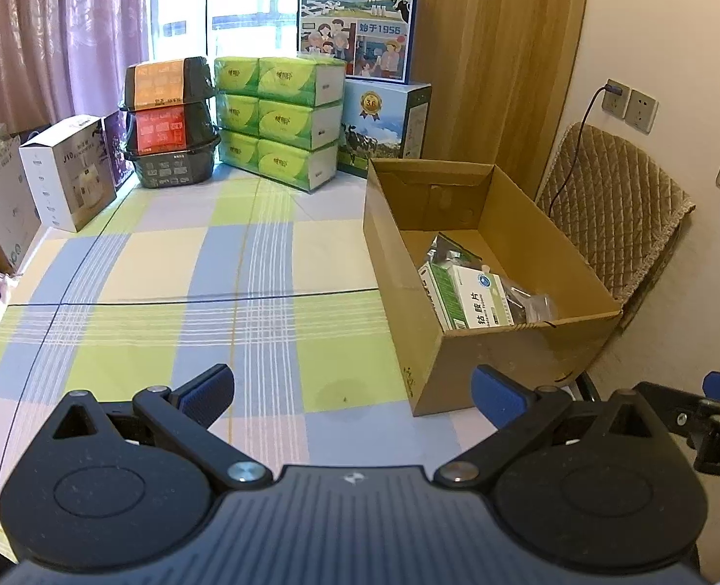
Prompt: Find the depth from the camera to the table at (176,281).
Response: 0.466 meters

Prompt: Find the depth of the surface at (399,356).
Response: 0.400 meters

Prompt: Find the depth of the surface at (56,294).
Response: 0.415 meters

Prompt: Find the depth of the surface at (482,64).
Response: 0.707 meters

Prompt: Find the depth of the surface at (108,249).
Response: 0.500 meters

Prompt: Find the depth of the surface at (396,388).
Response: 0.380 meters

